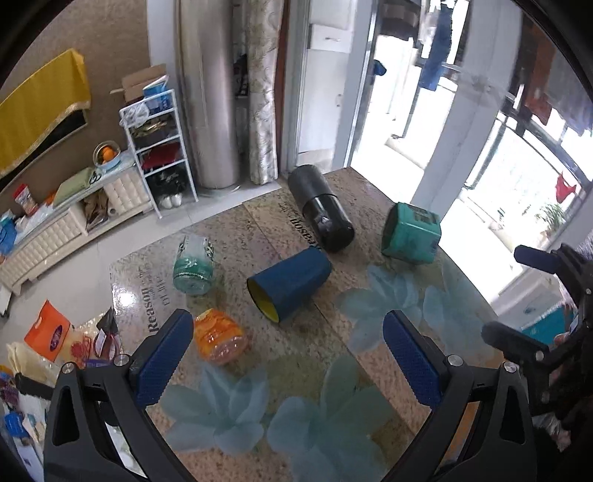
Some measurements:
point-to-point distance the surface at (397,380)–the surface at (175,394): 33.0 cm
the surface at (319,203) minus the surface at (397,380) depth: 11.8 cm
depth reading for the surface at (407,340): 8.5 cm
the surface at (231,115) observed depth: 127.8 cm
